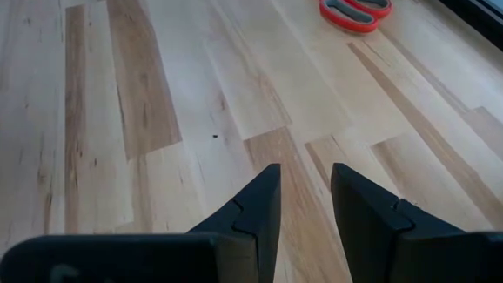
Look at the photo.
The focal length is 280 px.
<question>What tool-frame translation puts the tip on the red-handled scissors? Round it.</question>
<answer>7 cm right, 6 cm up, 23 cm forward.</answer>
